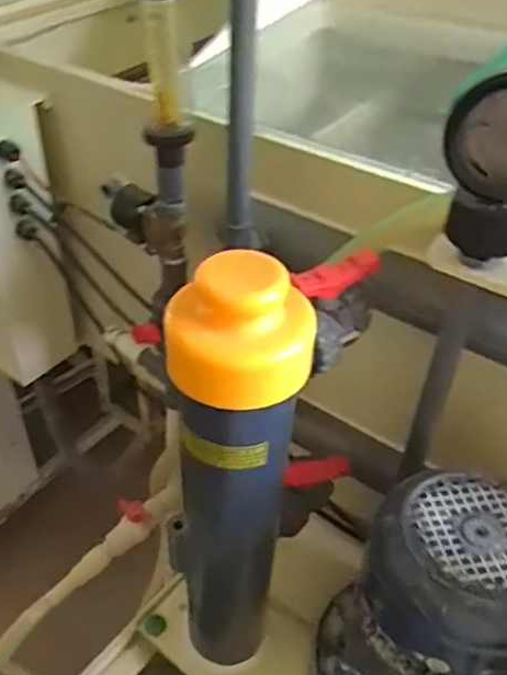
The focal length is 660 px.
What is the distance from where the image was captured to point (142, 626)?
0.752 m

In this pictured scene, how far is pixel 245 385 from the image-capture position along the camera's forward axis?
1.395 ft

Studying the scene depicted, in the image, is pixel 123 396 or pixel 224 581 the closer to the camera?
pixel 224 581

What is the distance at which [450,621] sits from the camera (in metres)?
0.471

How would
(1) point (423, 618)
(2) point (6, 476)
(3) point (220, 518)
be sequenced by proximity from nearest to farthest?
(1) point (423, 618)
(3) point (220, 518)
(2) point (6, 476)

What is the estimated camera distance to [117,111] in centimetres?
84.1

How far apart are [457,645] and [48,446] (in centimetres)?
132.8

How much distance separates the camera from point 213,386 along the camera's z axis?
432 mm

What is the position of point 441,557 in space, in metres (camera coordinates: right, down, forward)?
(0.140, 0.165, 0.498)

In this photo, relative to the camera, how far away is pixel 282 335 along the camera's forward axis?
1.386ft

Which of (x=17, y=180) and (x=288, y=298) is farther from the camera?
(x=17, y=180)

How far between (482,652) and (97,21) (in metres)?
1.135

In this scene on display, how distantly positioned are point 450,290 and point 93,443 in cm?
138.0

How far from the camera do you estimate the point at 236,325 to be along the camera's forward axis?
1.397 feet

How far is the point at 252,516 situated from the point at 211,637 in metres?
0.148

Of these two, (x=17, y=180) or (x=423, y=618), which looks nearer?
(x=423, y=618)

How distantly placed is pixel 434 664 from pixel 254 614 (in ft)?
0.797

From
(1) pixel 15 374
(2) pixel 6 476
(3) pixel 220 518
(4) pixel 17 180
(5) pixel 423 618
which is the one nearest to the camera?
(5) pixel 423 618

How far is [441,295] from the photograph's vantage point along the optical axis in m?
0.560

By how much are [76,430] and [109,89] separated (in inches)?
44.20

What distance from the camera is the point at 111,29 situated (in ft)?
3.930

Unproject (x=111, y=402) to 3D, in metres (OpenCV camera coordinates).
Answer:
(-0.275, 0.127, 1.248)

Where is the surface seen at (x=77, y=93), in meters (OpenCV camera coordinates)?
(-0.219, -0.302, 0.818)
